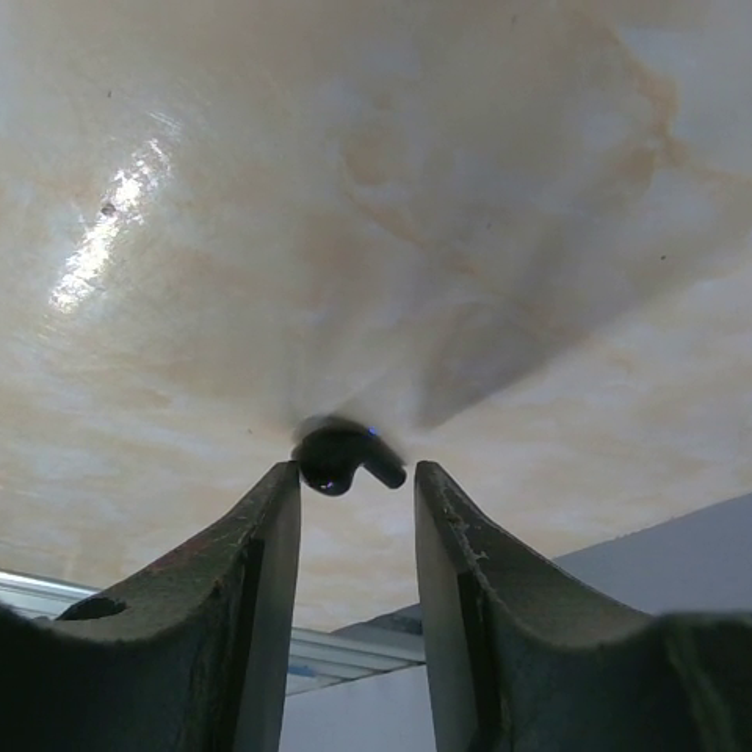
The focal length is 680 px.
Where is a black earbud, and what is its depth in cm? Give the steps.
Location: (339, 445)
Opposite edges: (343, 419), (351, 483)
Span in the image = sqrt((351 - 343)^2 + (483 - 419)^2) = 64 px
Physical span ≈ 1.5 cm
Distance from the camera = focal length * physical span / span in the image = 680 * 1.5 / 64 = 15.9 cm
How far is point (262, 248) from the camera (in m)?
0.110
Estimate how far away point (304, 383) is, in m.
0.143
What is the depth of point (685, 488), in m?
0.185
